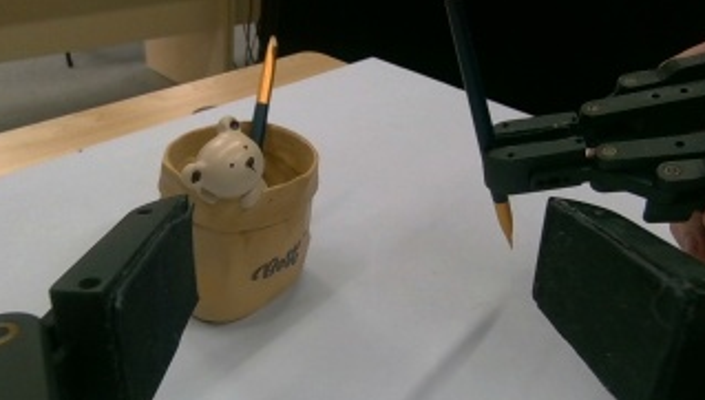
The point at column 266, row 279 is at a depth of 9.2 inches.
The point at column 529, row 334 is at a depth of 10.7 inches.
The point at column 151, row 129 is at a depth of 15.6 inches.
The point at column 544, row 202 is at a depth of 15.5 inches.
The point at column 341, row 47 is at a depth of 55.2 inches.
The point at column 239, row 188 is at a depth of 7.6 inches.
